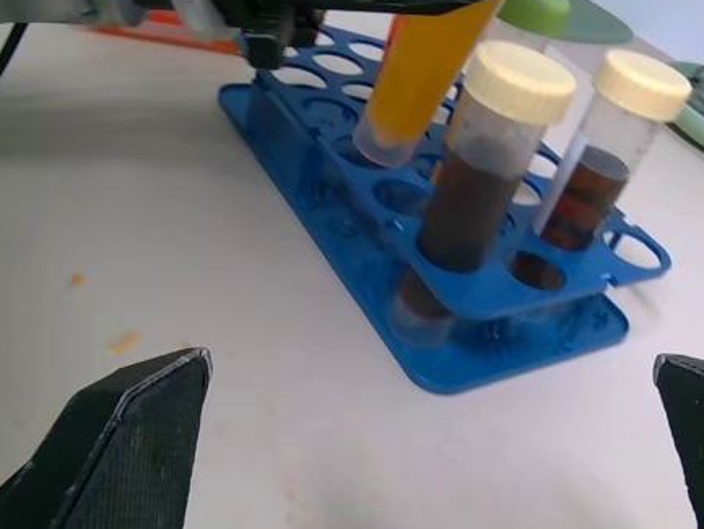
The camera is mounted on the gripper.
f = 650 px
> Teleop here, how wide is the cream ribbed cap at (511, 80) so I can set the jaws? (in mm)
roughly 33 millimeters
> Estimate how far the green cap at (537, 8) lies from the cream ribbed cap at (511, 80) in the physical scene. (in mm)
Somewhere around 92 millimeters.
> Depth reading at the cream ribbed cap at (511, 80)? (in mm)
It's 193 millimeters away.
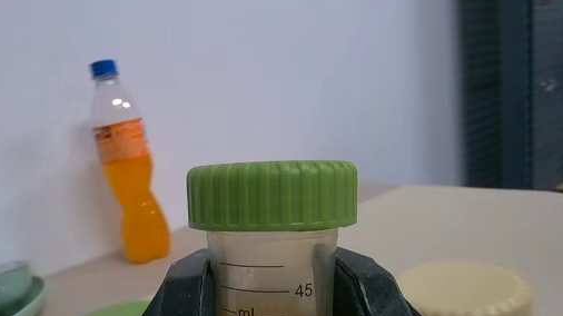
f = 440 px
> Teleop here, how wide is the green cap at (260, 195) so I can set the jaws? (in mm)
roughly 12 millimeters
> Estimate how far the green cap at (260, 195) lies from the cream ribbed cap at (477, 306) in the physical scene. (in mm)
Somewhere around 73 millimeters.
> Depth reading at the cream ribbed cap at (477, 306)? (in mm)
It's 111 millimeters away.
